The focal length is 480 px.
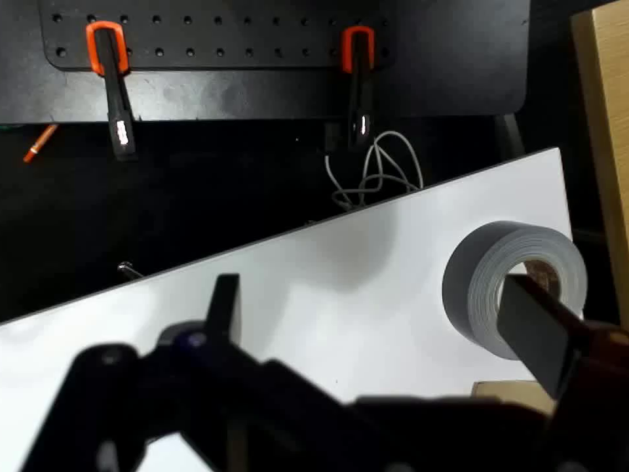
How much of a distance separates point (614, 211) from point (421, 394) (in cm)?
32.2

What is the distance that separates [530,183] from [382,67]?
0.725 feet

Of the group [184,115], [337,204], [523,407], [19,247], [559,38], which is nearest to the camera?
[523,407]

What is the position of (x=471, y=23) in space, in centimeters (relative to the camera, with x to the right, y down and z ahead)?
(15.9, -21.7, 50.6)

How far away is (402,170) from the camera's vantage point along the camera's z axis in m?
1.332

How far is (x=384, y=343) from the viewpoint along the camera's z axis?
539mm

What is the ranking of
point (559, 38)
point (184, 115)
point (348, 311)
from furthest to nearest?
point (559, 38) > point (348, 311) > point (184, 115)

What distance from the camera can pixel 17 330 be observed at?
420 mm

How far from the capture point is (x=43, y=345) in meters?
0.429

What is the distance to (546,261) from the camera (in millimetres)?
513

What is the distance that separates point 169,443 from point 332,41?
43.0cm

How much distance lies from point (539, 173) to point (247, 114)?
13.36 inches

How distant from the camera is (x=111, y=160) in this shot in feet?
3.648

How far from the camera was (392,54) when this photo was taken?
0.483m

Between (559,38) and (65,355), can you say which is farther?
(559,38)

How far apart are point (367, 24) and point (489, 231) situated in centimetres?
24.8

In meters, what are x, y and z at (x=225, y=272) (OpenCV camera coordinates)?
(-0.089, 0.036, 0.470)

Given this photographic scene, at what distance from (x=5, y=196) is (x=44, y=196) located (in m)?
0.081

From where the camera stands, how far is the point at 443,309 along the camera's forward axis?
0.552 m

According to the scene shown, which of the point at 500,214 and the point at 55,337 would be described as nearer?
the point at 55,337

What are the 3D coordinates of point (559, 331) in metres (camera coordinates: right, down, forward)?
(0.064, 0.025, 0.132)

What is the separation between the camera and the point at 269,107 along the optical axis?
17.84 inches

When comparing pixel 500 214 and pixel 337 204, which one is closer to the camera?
pixel 500 214
